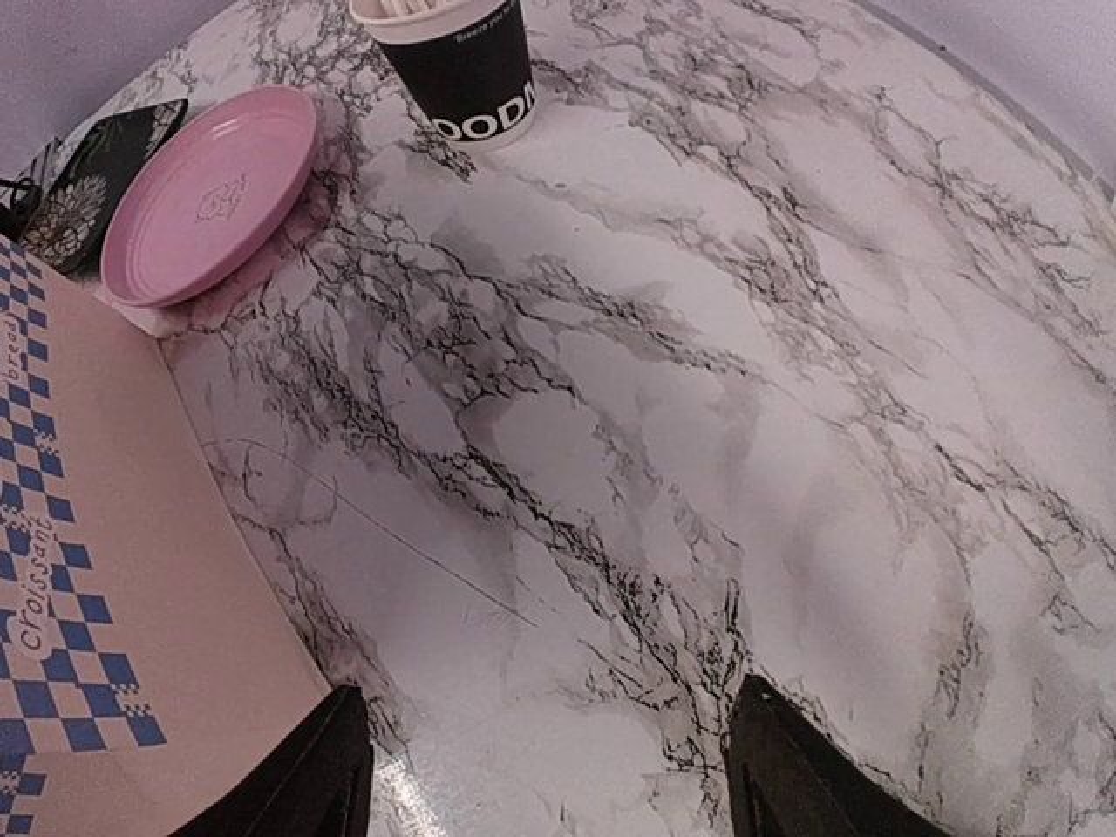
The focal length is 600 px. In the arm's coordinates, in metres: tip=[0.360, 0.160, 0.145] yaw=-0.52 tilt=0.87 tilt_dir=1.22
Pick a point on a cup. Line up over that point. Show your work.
Cup: pixel (459, 53)
Going straight down, the gripper lands at: (614, 680)
Error right in the picture ≈ -0.051 m
Error up in the picture ≈ 0.275 m
Picture right, in the arm's axes = (cos(yaw), sin(yaw)) = (cos(-0.52), sin(-0.52)) = (0.868, -0.497)
Picture up, in the arm's axes = (-sin(yaw), cos(yaw)) = (0.497, 0.868)
Move = error right × picture right + error up × picture up = -0.051 × (0.868, -0.497) + 0.275 × (0.497, 0.868) = (0.092, 0.264) m
New position = tip + move = (0.360, 0.160) + (0.092, 0.264) = (0.452, 0.424) m
Distance to move = √(0.092² + 0.264²) = 0.280 m
Lined up already (within 0.02 m)? 0.280 ≥ 0.02, so no
